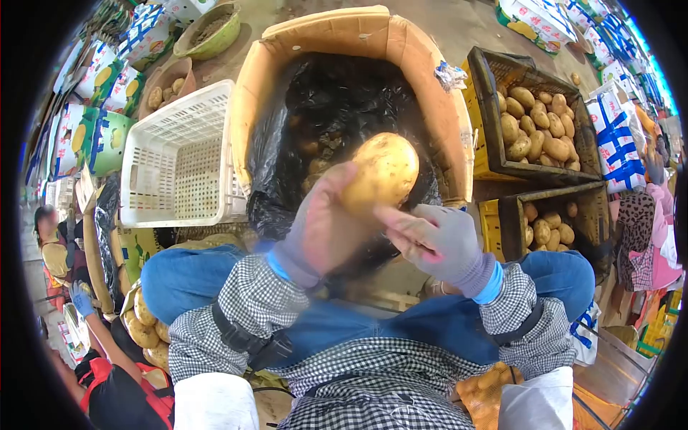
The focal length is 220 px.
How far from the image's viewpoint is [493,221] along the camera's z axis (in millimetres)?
612

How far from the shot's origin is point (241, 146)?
0.340 m

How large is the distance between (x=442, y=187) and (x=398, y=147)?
222 mm

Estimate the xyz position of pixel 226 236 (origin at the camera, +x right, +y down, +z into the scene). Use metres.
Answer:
(-0.440, 0.073, 0.650)

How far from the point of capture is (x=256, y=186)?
1.063 feet

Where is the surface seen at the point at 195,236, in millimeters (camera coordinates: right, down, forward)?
(-651, 86, 712)

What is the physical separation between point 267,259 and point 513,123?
2.419 ft

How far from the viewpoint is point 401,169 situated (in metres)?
0.228

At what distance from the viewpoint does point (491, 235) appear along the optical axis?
0.629 m

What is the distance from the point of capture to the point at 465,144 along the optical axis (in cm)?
31.8

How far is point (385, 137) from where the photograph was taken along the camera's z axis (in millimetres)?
239

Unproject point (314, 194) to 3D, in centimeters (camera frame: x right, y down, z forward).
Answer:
(-4.2, -2.1, 21.4)

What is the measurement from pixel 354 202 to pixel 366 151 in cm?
5.8

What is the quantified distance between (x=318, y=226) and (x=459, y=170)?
10.36 inches

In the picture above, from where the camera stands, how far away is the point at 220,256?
0.974 ft

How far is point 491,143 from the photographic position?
0.509m
